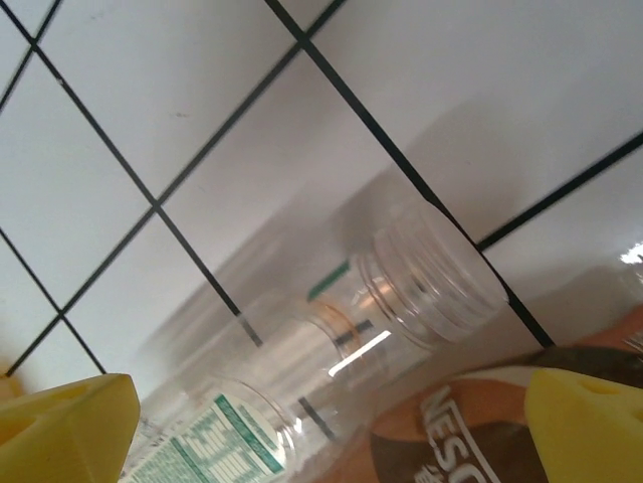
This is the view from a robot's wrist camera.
Give the depth of the brown-label bottle near (472, 434) relative to the camera. (in inches) -> 4.2
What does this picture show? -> A clear plastic bottle and a bottle with a Nescafé-style label are seen against a tiled surface, with yellow gripper fingers at the lower corners.
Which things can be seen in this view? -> A clear bottle, a bottle with a printed label, tiles and two gripper fingertips.
depth check: the spot at pixel (70, 363) beyond the spot at pixel (562, 65)? -> yes
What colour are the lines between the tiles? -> Black or very dark
I want to know how far the spot at pixel (223, 145) is from the camera. (in inches) -> 6.6
